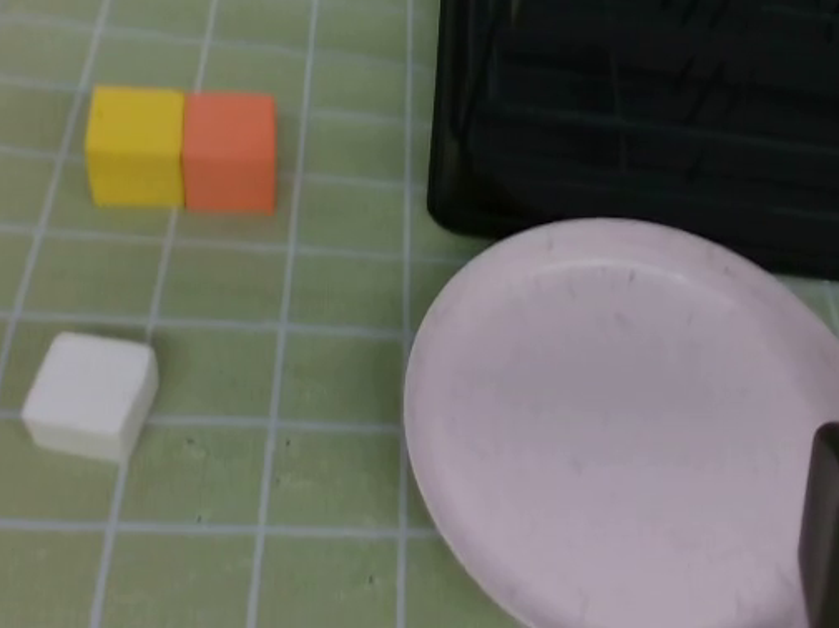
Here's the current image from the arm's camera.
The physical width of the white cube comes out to 0.04 meters.
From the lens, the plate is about 0.41 meters away.
